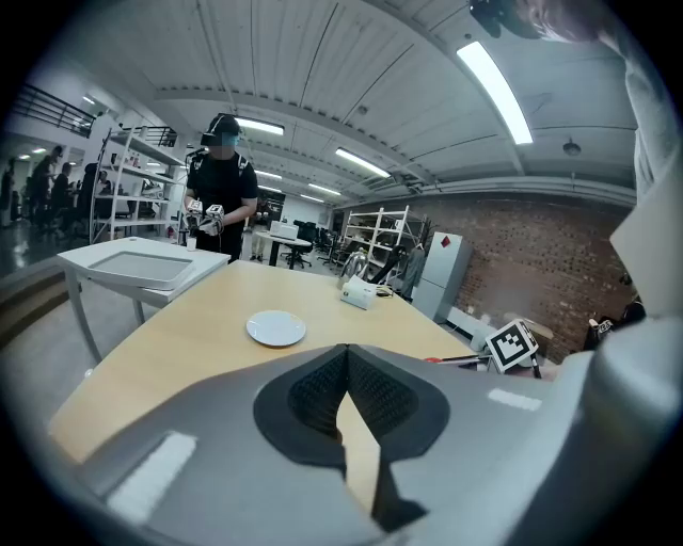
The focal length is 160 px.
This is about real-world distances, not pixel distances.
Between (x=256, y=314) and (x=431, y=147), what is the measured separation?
3.217 metres

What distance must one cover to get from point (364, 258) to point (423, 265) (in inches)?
96.61

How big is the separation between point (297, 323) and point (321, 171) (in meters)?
5.130

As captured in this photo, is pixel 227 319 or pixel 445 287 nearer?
pixel 227 319

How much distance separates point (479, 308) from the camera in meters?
2.126

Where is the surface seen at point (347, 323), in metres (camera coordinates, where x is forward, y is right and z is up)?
(0.521, 0.012, -0.187)

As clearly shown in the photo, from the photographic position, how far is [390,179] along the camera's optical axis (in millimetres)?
3575

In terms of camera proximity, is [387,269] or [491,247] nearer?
[387,269]

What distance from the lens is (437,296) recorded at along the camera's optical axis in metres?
2.323

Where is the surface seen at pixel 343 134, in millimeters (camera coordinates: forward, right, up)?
(2163, -12, 2159)

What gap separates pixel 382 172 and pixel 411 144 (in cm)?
76.9

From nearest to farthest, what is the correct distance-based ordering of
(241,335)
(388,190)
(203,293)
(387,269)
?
1. (241,335)
2. (203,293)
3. (387,269)
4. (388,190)

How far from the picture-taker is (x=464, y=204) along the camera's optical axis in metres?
2.531

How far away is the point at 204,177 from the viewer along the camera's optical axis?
70.3 cm

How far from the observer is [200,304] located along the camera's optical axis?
14.36 inches

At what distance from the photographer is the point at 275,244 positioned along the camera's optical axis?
260.2 centimetres

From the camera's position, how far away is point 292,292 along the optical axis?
638 mm

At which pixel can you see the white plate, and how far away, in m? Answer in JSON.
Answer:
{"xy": [275, 327], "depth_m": 0.387}
